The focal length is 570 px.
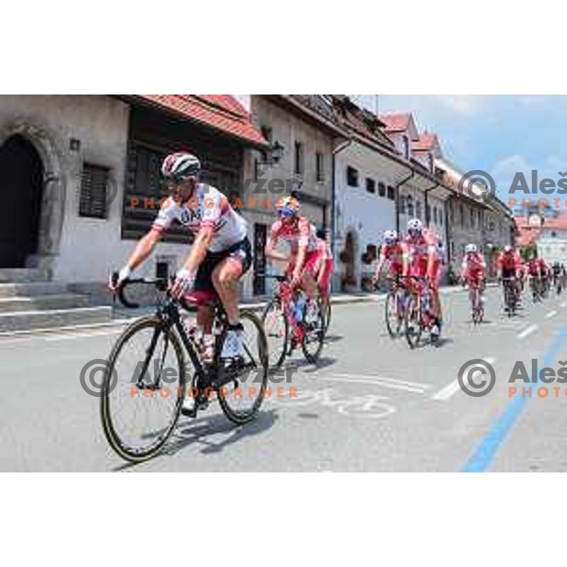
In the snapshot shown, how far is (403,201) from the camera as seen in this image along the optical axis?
37156 mm

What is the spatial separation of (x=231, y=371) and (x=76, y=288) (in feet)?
33.6

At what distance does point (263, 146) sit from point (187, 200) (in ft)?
56.7

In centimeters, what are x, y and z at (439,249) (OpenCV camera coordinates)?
(274, -60, 991)

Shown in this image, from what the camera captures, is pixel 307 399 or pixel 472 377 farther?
pixel 472 377

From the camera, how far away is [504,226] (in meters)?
74.5

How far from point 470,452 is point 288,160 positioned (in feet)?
70.4

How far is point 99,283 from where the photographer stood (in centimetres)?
1440

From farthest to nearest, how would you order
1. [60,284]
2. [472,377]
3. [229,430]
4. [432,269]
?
[60,284]
[432,269]
[472,377]
[229,430]

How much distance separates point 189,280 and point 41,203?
1135cm

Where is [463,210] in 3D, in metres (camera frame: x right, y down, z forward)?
(16.94, -6.89, 53.19)

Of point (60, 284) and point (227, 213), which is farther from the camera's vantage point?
point (60, 284)

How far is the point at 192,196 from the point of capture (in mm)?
4051

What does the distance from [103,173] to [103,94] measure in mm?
1992

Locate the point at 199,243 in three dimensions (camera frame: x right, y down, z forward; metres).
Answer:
(-0.57, -0.27, 3.84)

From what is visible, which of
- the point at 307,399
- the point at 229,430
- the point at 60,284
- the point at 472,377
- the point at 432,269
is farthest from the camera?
the point at 60,284

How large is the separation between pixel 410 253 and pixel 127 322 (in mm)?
6172

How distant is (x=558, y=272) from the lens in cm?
3144

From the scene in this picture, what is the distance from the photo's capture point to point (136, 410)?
3.89 m

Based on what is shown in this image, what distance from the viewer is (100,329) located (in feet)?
36.1

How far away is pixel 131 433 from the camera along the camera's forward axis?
382 centimetres

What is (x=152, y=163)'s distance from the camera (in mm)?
16875

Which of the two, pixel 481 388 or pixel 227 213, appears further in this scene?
pixel 481 388
